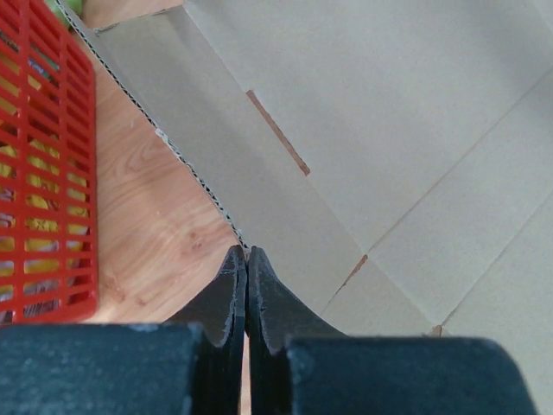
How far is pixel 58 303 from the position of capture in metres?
0.270

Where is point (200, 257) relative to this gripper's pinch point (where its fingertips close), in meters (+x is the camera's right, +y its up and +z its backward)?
(-0.057, -0.026, -0.185)

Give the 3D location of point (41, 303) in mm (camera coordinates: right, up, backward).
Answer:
(-165, -67, -249)

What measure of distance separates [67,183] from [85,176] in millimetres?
31

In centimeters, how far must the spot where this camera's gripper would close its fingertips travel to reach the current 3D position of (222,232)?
19.0

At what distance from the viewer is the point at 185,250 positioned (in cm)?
33.6

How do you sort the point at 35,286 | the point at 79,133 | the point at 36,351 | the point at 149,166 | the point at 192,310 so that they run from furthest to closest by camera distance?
the point at 149,166, the point at 79,133, the point at 35,286, the point at 192,310, the point at 36,351

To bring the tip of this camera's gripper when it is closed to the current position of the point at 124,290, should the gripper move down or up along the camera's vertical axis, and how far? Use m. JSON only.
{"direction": "down", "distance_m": 0.059}

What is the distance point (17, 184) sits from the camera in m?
0.234

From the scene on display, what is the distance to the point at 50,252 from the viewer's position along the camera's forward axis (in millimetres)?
263

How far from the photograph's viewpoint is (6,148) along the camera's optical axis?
9.06 inches

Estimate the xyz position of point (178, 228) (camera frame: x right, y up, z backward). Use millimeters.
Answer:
(-91, -20, -340)

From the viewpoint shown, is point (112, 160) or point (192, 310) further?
point (112, 160)

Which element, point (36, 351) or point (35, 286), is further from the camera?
point (35, 286)

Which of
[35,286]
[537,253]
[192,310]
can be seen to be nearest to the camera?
[192,310]

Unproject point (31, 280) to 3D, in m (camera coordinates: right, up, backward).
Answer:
(-0.166, -0.049, -0.240)

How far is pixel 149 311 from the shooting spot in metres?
0.332

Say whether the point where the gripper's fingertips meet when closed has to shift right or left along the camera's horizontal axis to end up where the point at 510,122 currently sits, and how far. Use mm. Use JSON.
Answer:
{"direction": "right", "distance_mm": 188}

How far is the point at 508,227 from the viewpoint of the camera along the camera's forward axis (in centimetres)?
27.8

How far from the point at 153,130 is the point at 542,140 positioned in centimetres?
32.8

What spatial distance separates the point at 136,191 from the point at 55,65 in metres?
0.125

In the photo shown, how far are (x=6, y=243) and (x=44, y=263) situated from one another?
43 mm

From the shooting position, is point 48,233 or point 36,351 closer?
point 36,351

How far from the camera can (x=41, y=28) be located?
0.277 metres

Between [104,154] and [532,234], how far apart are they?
371mm

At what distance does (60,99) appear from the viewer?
29.5 centimetres

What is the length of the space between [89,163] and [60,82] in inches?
2.93
